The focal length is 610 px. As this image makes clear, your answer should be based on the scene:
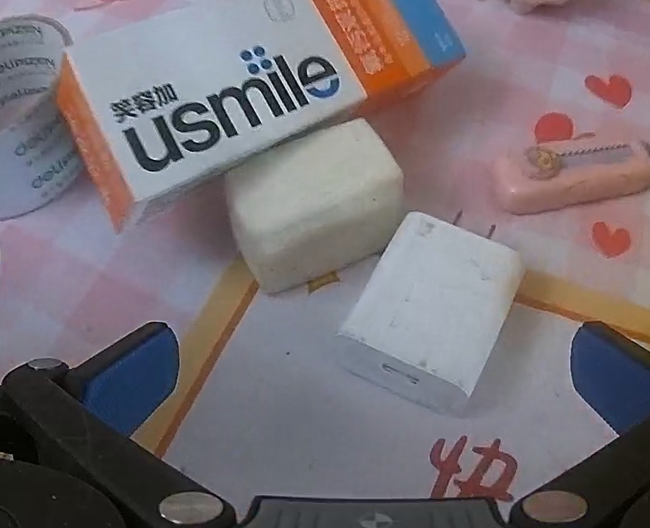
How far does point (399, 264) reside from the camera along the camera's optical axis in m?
0.193

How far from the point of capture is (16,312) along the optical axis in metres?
0.216

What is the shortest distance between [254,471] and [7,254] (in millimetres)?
133

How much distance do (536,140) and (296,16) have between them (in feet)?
0.390

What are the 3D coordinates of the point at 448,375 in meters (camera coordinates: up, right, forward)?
(-0.032, 0.035, 0.174)

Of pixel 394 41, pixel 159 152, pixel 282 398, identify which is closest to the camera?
pixel 159 152

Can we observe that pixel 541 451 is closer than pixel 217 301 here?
Yes

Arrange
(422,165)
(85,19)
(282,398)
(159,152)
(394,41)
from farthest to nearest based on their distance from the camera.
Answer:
(85,19) → (422,165) → (394,41) → (282,398) → (159,152)

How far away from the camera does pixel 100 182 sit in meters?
0.186

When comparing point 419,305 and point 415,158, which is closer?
point 419,305

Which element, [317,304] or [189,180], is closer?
[189,180]

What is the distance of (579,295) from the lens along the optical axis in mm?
213

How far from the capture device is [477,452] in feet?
0.608

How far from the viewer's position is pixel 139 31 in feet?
0.581

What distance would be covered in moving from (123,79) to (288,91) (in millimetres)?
54

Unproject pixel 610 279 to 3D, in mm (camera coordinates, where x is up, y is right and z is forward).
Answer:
(-8, 107, 216)

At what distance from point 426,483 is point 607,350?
3.37 inches

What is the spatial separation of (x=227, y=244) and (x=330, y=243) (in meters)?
0.046

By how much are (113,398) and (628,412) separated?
95mm

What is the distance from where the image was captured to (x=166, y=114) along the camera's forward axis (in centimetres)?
17.7

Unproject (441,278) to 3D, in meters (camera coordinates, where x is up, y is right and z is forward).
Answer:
(-0.005, 0.036, 0.190)

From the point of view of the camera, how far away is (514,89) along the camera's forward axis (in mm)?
271

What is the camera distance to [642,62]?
282mm
